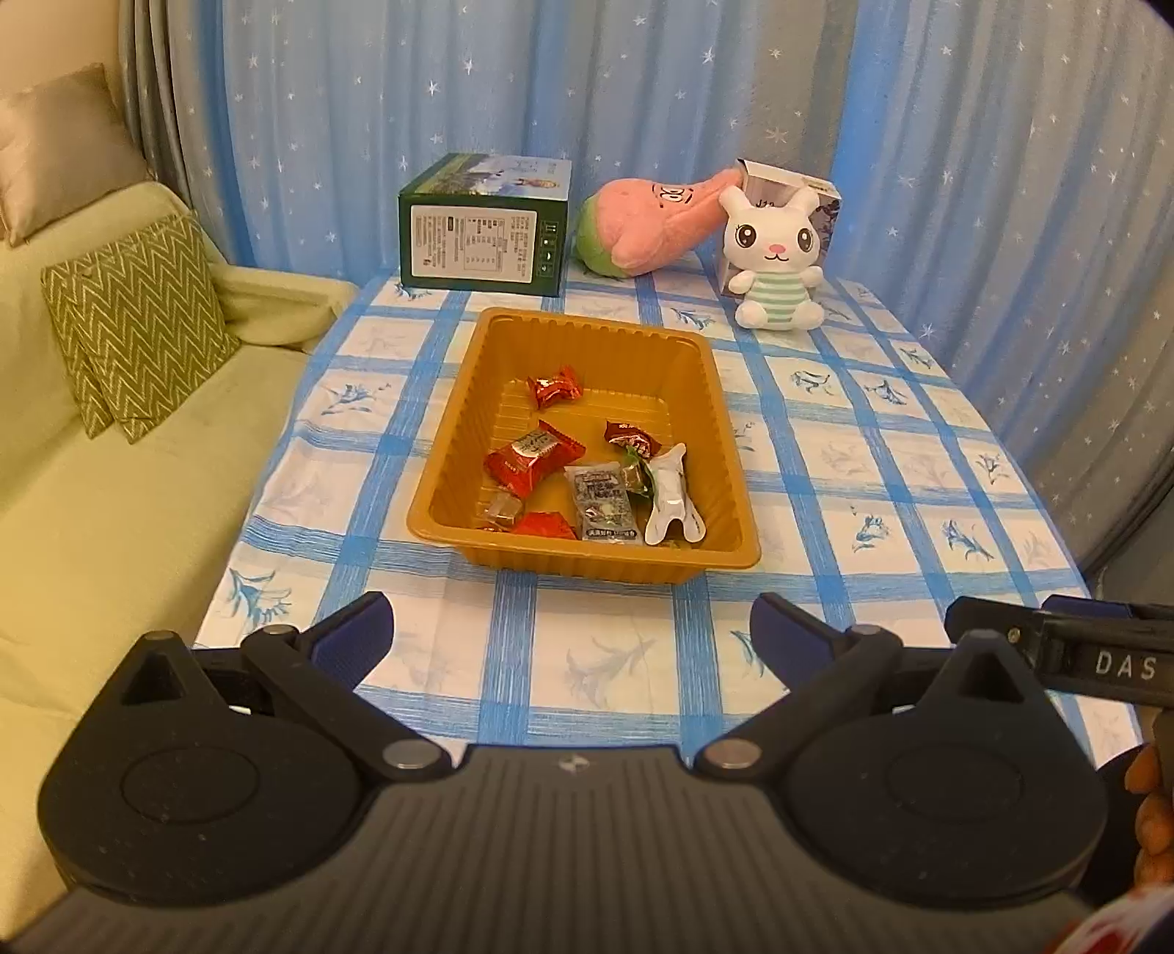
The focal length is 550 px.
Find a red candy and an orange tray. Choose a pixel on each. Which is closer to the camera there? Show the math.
Red candy: at (519, 465), depth ≈ 40.8 cm
Orange tray: at (654, 379), depth ≈ 51.7 cm
Compare the depths: 40.8 < 51.7
Answer: red candy
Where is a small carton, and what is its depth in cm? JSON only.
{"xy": [483, 223], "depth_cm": 59.4}
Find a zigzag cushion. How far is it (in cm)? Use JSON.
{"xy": [140, 299], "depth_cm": 80.3}
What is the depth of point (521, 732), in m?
0.288
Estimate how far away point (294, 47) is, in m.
0.795
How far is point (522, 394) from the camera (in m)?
0.510
